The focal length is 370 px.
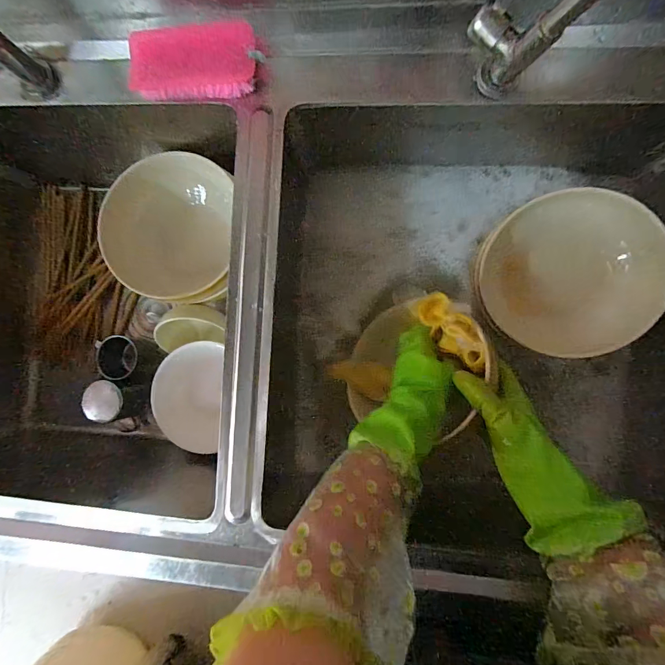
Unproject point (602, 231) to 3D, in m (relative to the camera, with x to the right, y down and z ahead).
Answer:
(0.339, -0.127, 0.466)

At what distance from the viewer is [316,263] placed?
0.536 meters

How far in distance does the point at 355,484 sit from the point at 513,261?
41.7 centimetres

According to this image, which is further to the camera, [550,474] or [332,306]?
[332,306]

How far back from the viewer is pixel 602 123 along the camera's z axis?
17.47 inches

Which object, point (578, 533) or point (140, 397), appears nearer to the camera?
point (578, 533)

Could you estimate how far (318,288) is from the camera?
0.543 metres

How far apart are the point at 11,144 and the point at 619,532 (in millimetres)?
906

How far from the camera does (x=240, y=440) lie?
1.294 feet

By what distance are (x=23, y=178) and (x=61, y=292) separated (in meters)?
0.189

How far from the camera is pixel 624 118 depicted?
0.426 meters

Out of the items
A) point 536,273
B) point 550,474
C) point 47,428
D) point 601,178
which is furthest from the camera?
point 47,428

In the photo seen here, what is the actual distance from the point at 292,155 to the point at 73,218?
0.450m

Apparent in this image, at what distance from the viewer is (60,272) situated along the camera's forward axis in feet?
2.177

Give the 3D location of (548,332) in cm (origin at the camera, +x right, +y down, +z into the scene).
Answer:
(31.7, 0.0, 54.3)

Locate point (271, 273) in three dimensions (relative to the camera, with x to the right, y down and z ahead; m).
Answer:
(-0.065, -0.063, 0.398)

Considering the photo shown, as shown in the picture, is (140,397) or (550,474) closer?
(550,474)

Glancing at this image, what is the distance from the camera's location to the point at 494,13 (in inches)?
12.36

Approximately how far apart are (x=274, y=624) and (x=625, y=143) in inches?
23.11

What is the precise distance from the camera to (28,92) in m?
0.422

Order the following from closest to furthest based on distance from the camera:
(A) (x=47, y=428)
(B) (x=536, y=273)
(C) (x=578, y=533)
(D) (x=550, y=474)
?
(C) (x=578, y=533) < (D) (x=550, y=474) < (B) (x=536, y=273) < (A) (x=47, y=428)

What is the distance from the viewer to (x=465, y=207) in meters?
0.516

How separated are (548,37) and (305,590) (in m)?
0.445
